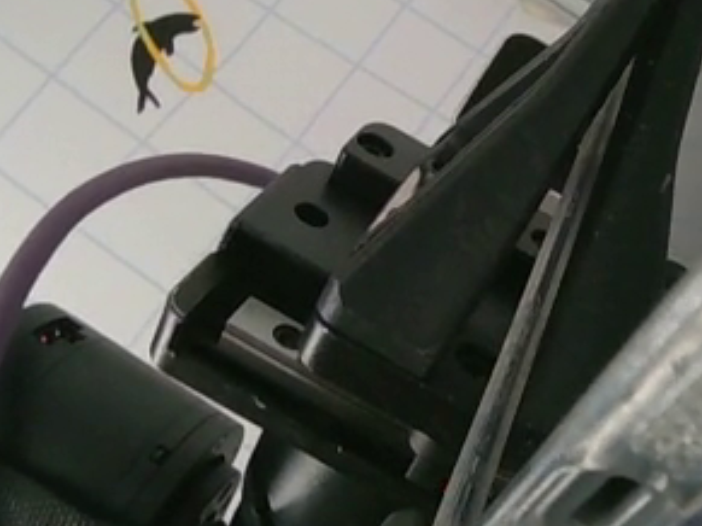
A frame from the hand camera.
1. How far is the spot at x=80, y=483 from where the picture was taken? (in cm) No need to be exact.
21cm
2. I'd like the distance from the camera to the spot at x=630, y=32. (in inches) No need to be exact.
5in
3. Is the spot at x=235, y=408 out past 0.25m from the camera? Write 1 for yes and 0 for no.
0
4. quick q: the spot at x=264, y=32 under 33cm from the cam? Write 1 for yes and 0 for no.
0
